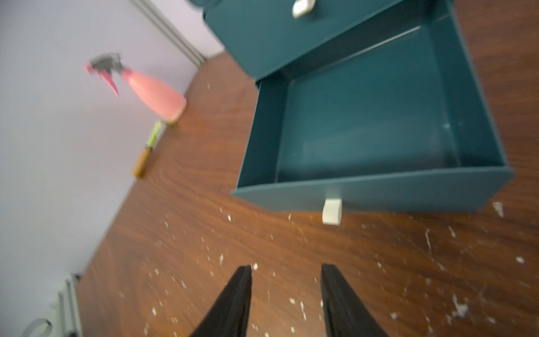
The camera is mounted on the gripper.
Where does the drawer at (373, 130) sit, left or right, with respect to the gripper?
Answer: Right.
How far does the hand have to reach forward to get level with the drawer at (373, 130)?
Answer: About 4.8 in.
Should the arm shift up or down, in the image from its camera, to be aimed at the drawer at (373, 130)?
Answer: Up.
